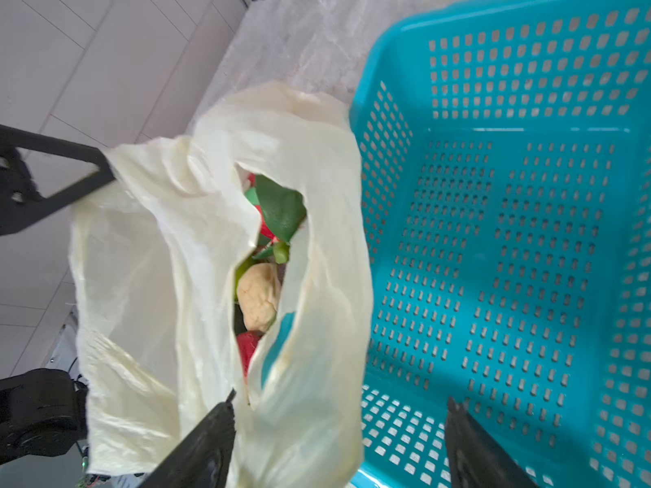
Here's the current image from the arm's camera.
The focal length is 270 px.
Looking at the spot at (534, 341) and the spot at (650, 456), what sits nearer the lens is the spot at (650, 456).
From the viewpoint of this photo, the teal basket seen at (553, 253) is 0.231 m away.
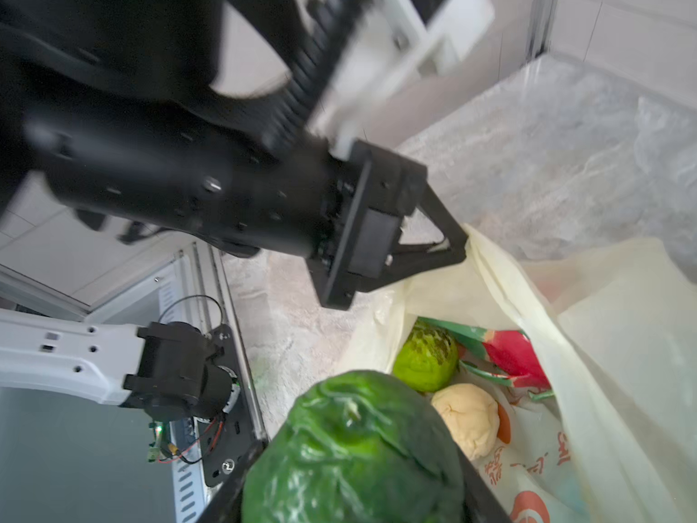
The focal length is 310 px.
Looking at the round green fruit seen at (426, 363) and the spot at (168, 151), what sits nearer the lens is the spot at (168, 151).
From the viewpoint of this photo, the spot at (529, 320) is 0.156 m away.
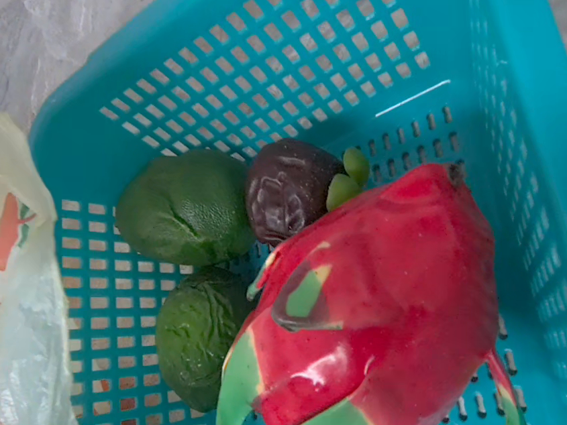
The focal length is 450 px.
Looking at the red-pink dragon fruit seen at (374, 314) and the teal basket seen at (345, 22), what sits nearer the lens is the red-pink dragon fruit.
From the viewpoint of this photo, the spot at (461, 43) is 0.207 m away.
